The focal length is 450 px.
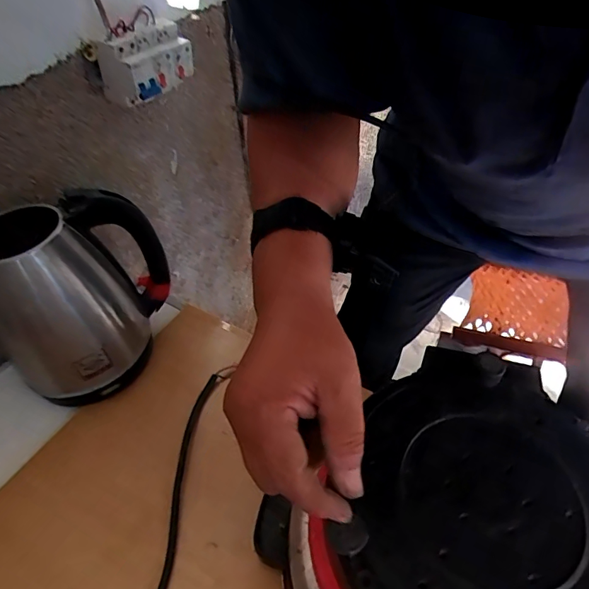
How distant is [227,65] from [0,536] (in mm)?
720

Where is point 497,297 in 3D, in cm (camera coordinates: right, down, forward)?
(43.8, 0.7, 97.6)

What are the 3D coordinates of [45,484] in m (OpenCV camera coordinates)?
(-0.265, 0.201, 0.479)

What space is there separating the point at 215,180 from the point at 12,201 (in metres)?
0.394

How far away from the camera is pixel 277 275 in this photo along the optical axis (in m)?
0.307

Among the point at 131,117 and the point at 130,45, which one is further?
the point at 131,117

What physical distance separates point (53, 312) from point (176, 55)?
1.168 feet

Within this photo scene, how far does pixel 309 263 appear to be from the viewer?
1.004 ft

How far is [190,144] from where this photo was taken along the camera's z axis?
76.5 cm

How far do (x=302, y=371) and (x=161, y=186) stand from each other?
578 millimetres

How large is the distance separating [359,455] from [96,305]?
13.94 inches

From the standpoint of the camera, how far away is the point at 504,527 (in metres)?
0.291

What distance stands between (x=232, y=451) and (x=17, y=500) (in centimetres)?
22.0

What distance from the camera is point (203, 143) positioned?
79.9 cm

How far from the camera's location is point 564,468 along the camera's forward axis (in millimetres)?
315

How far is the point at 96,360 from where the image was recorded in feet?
1.660

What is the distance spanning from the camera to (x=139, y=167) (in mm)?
699

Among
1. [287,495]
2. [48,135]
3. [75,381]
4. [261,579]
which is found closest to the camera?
[287,495]

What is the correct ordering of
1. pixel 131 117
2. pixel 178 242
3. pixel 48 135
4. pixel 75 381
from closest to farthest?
pixel 75 381 → pixel 48 135 → pixel 131 117 → pixel 178 242

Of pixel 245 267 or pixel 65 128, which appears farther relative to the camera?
pixel 245 267

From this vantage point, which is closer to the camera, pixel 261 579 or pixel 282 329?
pixel 282 329

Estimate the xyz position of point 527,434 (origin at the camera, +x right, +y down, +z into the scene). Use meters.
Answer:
(0.171, 0.103, 0.331)

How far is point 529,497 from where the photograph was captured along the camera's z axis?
304 mm
